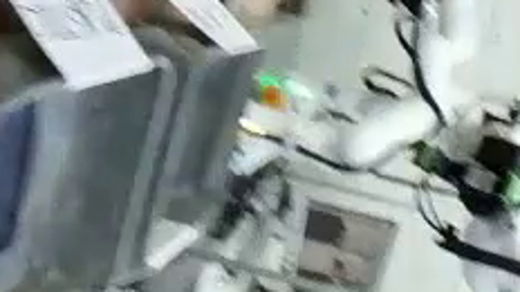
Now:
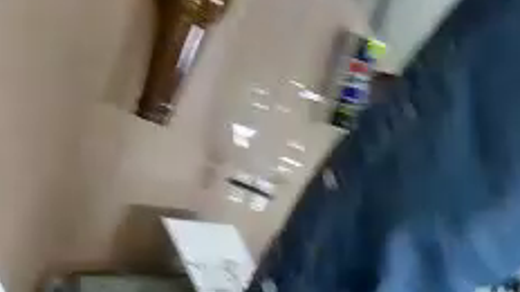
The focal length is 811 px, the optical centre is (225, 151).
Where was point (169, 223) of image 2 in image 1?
out of view
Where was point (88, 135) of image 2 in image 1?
out of view
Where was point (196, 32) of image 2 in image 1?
out of view
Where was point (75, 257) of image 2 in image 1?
out of view
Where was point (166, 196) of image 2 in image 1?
out of view
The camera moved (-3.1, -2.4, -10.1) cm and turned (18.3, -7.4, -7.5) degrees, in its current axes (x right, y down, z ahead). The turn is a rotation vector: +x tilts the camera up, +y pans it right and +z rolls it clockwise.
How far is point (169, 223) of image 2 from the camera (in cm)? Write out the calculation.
Match in image 1: out of view, so can't triangulate
Depth ≈ 60.3 cm
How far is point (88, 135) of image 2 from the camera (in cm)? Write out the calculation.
Match in image 1: out of view, so can't triangulate
Depth ≈ 54.0 cm
